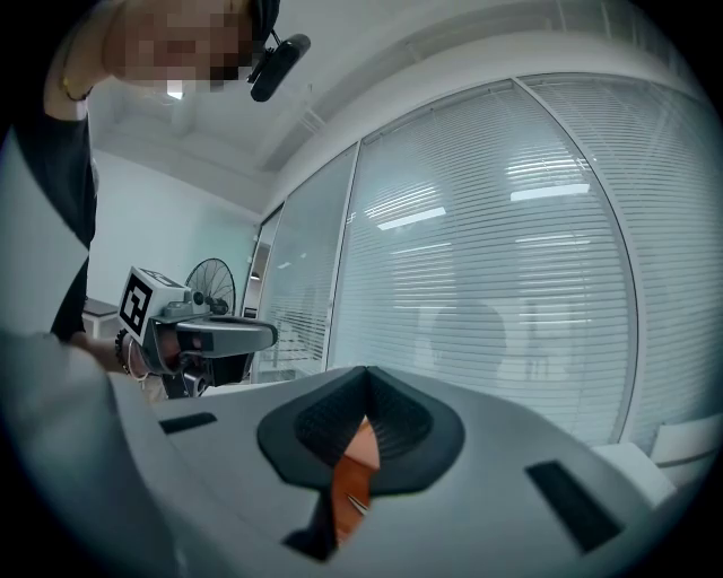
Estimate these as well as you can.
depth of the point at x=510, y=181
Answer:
Around 41.3 centimeters.
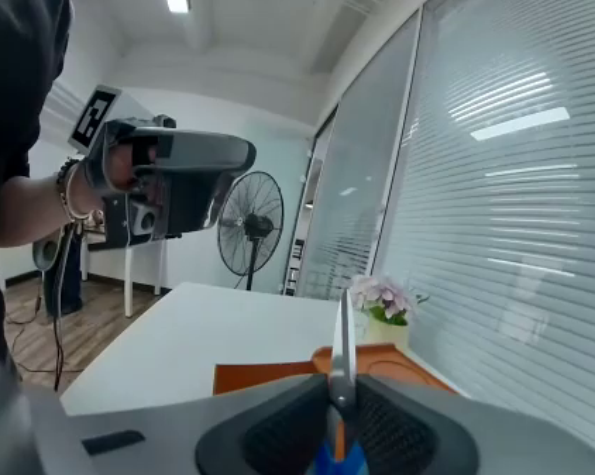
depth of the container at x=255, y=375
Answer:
Around 21.4 centimeters.
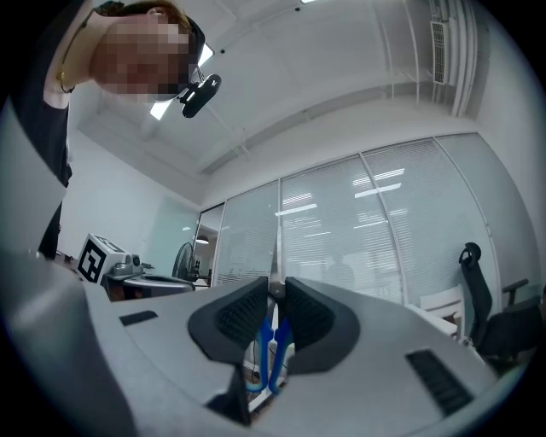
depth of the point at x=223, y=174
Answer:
Around 253.3 centimeters.
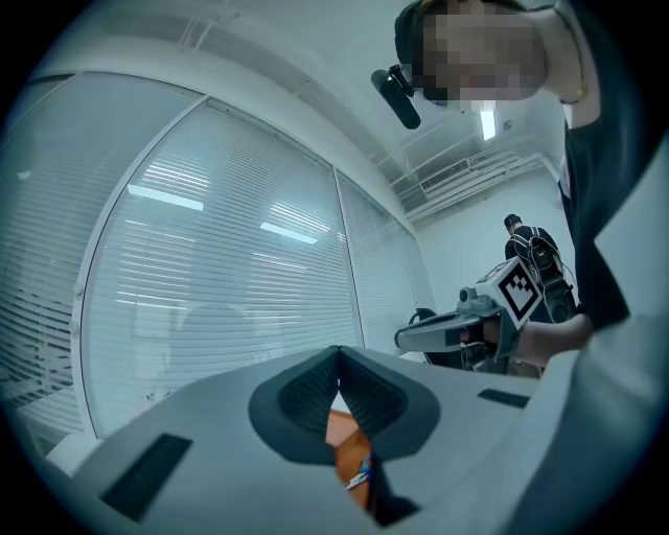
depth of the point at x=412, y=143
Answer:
Around 189.2 centimeters.
